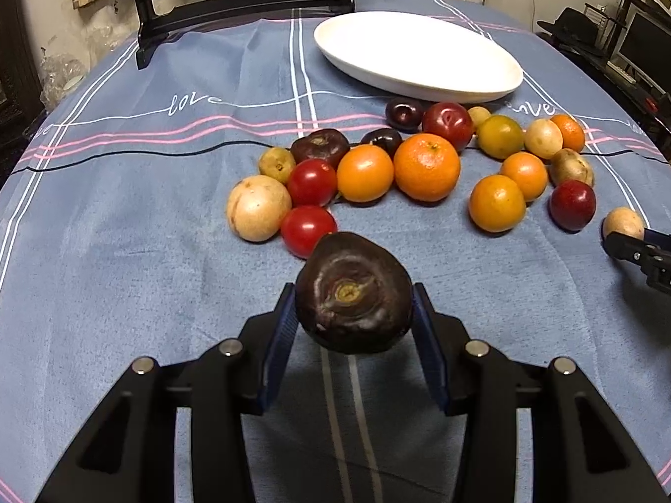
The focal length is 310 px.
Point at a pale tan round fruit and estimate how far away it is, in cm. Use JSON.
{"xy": [257, 204], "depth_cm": 16.6}
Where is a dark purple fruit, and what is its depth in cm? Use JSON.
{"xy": [384, 137], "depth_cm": 21.3}
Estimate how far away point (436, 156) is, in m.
0.19
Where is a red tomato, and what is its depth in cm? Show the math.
Pixel: (304, 225)
Endpoints: (286, 245), (326, 209)
Apparent size = √((326 − 286)² + (245 − 209)²) = 54 px
True size ≈ 2.9 cm
Depth = focal length × true size / apparent size = 310 × 2.9 / 54 = 16.6 cm
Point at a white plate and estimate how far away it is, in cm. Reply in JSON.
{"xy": [417, 56], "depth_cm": 34.9}
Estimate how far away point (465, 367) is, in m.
0.07
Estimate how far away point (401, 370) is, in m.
0.14
